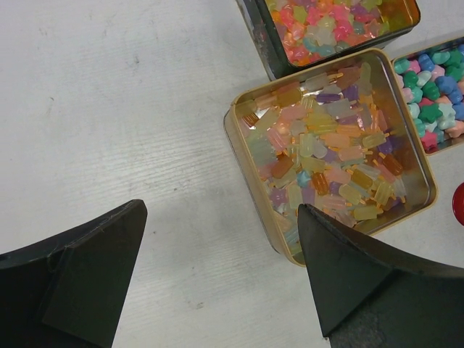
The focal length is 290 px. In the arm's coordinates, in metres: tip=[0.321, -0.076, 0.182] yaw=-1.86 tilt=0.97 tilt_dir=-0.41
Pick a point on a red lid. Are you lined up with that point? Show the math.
Red lid: pixel (458, 199)
Where the gripper would land if lowered vertically: (201, 203)
Error right in the picture ≈ 0.332 m
Error up in the picture ≈ 0.007 m
Picture right, in the arm's axes = (cos(yaw), sin(yaw)) = (cos(-1.86), sin(-1.86)) = (-0.285, -0.958)
Picture up, in the arm's axes = (-sin(yaw), cos(yaw)) = (0.958, -0.285)
Move = error right · picture right + error up · picture up = 0.332 · (-0.285, -0.958) + 0.007 · (0.958, -0.285) = (-0.088, -0.320) m
Target = tip + move = (0.321, -0.076) + (-0.088, -0.320) = (0.233, -0.396) m
Distance to move = √((-0.088)² + (-0.320)²) = 0.332 m
Lined up (within 0.02 m)? 0.332 ≥ 0.02, so no
